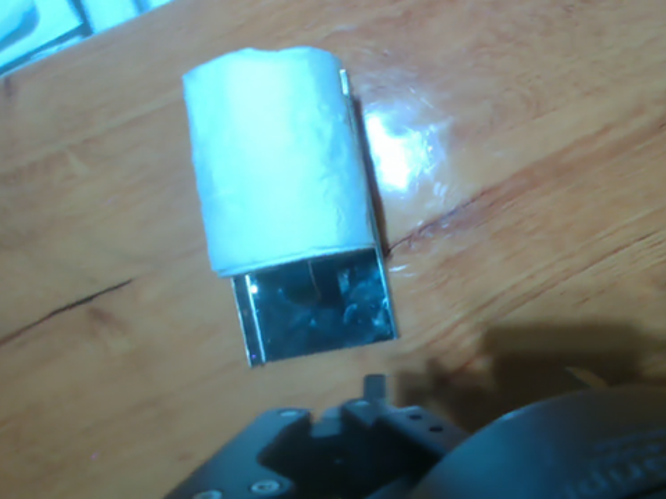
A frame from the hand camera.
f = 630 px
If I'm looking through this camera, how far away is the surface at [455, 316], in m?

0.417 meters

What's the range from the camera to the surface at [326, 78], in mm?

337 millimeters

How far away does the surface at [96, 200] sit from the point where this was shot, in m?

0.451 meters

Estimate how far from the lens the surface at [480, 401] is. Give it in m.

0.417 meters

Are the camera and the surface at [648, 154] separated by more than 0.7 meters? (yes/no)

no

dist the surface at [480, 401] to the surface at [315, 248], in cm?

18.0 centimeters

